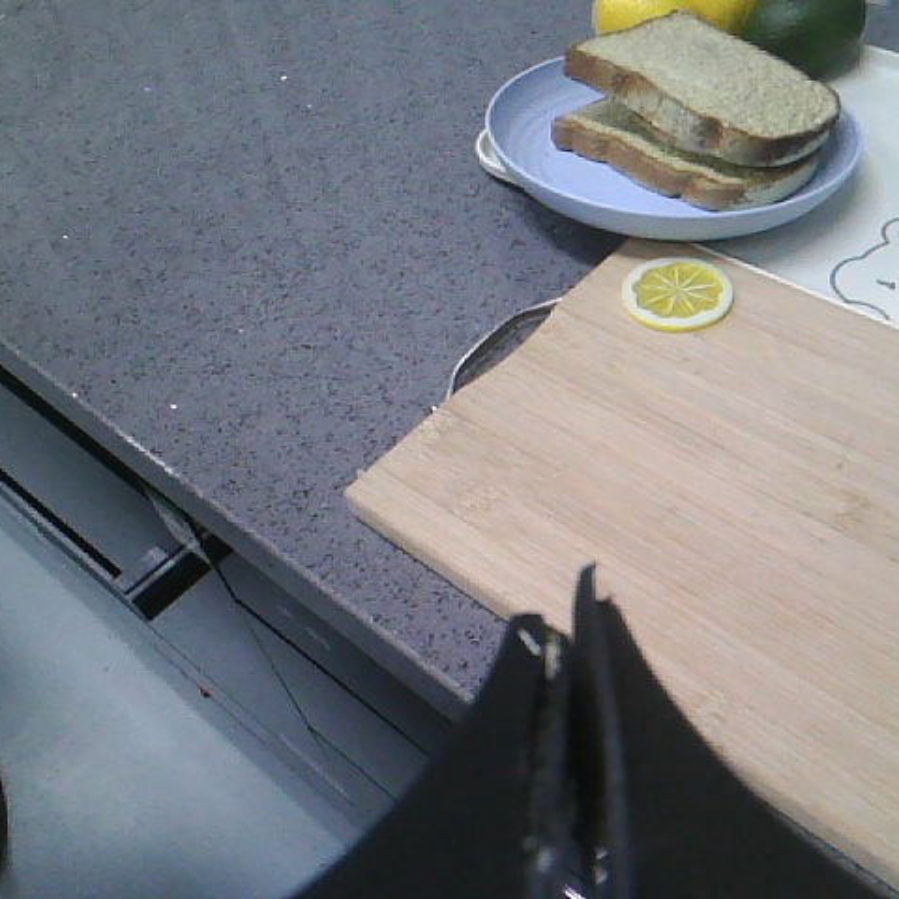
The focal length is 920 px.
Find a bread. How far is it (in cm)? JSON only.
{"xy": [733, 103], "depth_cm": 51.8}
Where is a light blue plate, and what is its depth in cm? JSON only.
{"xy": [521, 135], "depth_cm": 58.0}
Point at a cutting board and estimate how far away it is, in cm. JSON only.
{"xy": [869, 547], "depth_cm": 37.8}
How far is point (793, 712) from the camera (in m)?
0.333
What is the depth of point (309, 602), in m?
0.416
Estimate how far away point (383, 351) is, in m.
0.493
